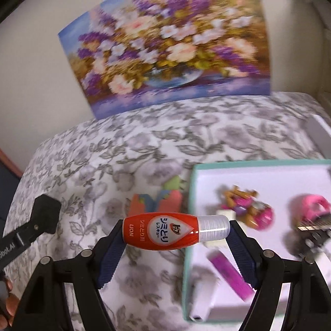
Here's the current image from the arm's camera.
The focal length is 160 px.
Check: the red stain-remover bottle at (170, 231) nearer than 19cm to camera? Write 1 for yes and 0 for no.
1

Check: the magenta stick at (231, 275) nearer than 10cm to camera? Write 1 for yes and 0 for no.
0

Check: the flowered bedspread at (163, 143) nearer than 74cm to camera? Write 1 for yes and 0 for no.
1

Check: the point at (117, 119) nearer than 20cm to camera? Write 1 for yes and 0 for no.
0

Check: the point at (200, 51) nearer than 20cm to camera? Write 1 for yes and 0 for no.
0

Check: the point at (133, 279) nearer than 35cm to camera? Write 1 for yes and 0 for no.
1

